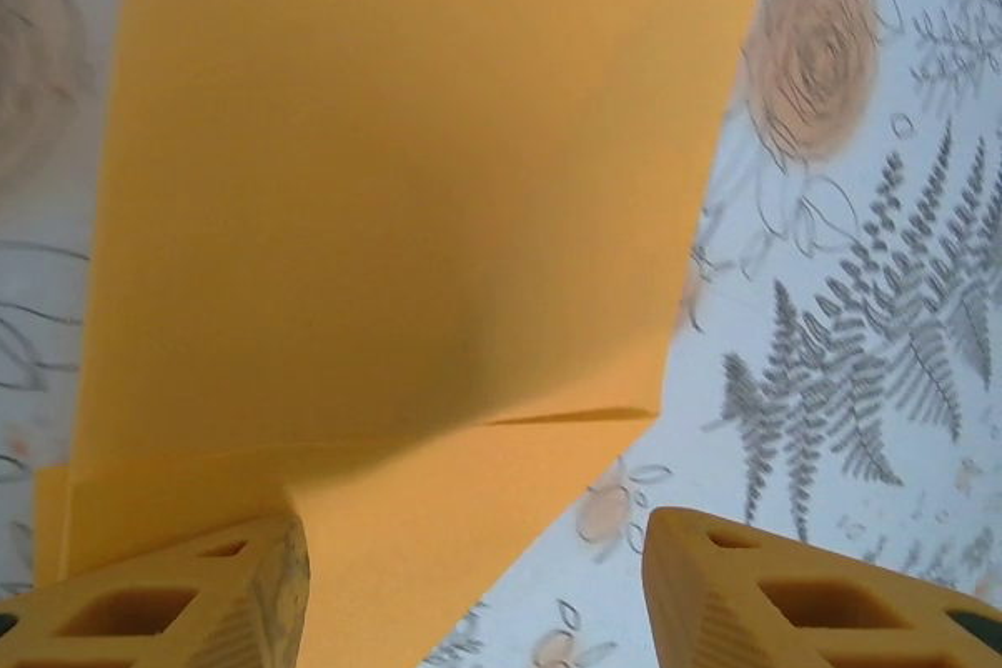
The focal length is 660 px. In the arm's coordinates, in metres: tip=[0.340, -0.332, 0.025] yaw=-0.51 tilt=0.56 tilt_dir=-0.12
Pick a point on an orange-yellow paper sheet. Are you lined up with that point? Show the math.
Orange-yellow paper sheet: pixel (411, 134)
Going straight down, the gripper lands at: (435, 504)
Error right in the image ≈ -0.002 m
Error up in the image ≈ 0.057 m
Image right, in the arm's axes = (cos(yaw), sin(yaw)) = (cos(-0.51), sin(-0.51)) = (0.873, -0.488)
Image up, in the arm's axes = (-sin(yaw), cos(yaw)) = (0.488, 0.873)
Move = error right × image right + error up × image up = -0.002 × (0.873, -0.488) + 0.057 × (0.488, 0.873) = (0.026, 0.051) m
Target = tip + move = (0.340, -0.332) + (0.026, 0.051) = (0.366, -0.281) m
Length of the move = √(0.026² + 0.051²) = 0.057 m
Lined up (within 0.02 m)? 0.057 ≥ 0.02, so no
